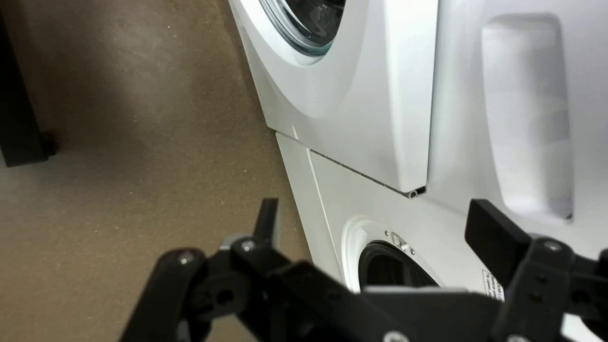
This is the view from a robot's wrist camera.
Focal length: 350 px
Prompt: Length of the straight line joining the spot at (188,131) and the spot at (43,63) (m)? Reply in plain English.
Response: Straight line: 0.306 m.

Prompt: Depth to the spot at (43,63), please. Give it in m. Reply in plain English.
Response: Roughly 0.711 m.

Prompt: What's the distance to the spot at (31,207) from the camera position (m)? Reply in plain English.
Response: Somewhere near 0.759 m.

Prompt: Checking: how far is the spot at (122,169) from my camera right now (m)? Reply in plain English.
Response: It's 0.800 m away.

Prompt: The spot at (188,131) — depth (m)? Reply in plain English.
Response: About 0.829 m.

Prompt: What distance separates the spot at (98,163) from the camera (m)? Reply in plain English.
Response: About 0.782 m from the camera.

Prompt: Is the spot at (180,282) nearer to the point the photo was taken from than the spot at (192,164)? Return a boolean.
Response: True

